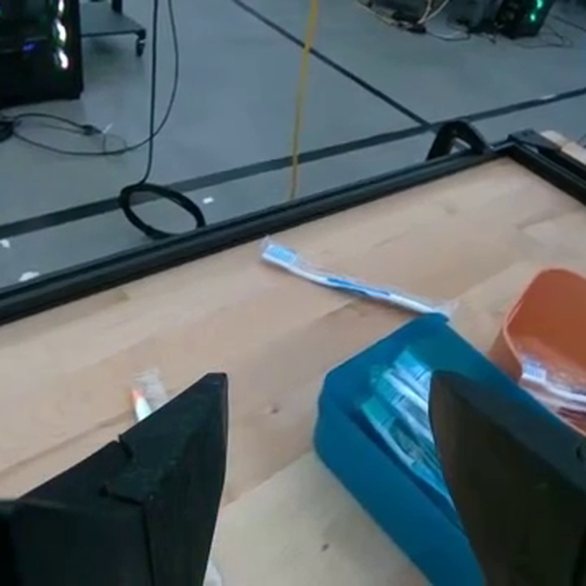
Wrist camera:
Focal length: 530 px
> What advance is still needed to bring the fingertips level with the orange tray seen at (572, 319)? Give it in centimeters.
33.5 cm
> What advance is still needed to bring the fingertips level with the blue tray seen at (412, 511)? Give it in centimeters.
14.7 cm
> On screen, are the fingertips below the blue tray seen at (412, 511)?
No
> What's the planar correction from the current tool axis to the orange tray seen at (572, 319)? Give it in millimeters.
Right by 250 mm, then down by 121 mm
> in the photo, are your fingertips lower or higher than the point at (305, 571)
Higher
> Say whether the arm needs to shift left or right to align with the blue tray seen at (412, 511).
Right
